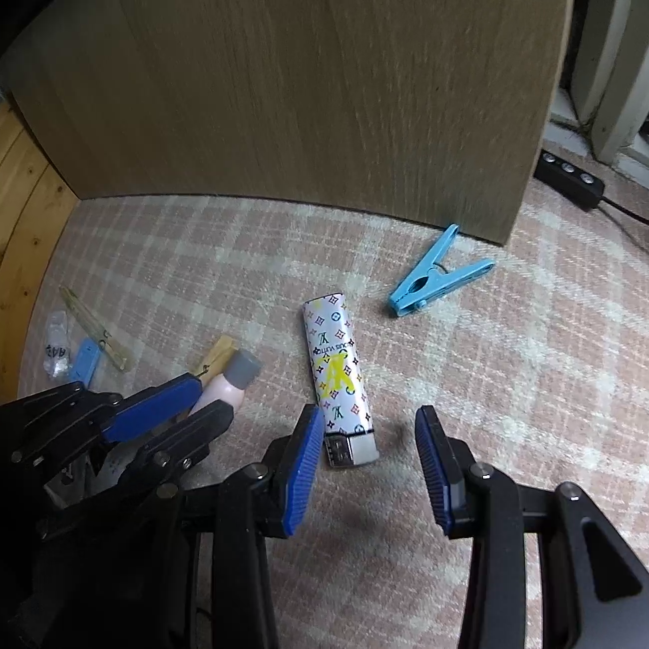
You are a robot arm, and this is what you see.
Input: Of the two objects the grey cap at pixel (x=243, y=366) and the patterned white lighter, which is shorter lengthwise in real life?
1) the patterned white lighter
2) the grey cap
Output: 2) the grey cap
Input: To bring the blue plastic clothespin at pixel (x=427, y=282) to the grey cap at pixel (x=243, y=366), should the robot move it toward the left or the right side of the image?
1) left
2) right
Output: 1) left
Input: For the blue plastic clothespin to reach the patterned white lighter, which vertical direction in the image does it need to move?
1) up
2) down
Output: 2) down
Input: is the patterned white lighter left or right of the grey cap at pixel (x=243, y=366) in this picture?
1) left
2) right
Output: 2) right
